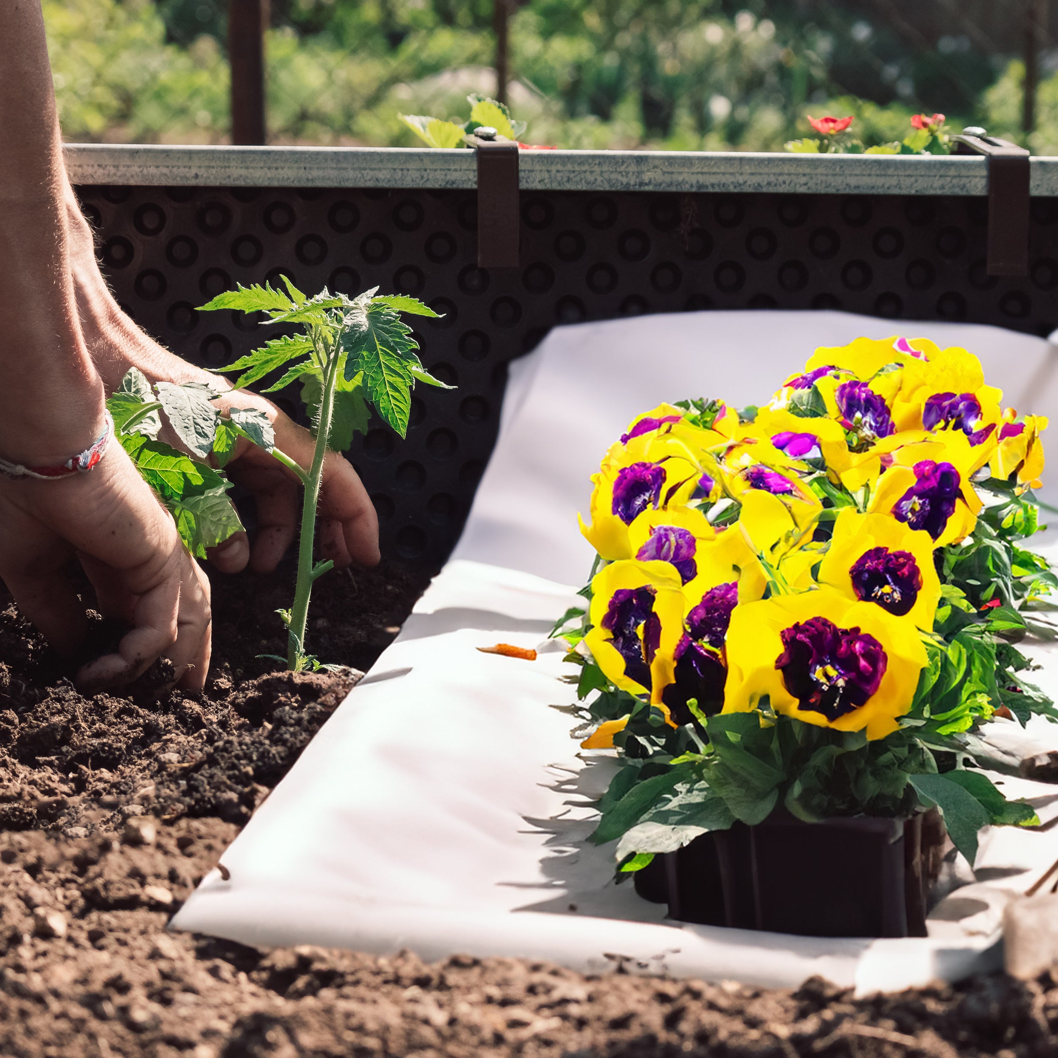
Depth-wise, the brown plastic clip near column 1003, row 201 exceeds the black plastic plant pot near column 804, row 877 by 434 mm.
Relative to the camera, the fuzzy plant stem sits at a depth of 819 mm.
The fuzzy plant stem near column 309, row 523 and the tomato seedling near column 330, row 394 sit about 60 mm from each other.
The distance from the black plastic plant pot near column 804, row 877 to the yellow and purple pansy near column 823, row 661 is 79 mm.
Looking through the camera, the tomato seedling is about 816 mm away.
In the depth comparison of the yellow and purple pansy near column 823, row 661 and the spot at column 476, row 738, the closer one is the yellow and purple pansy near column 823, row 661.
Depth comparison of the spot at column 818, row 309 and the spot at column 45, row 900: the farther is the spot at column 818, row 309.
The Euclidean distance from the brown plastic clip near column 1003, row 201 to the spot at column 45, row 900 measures 712 mm.
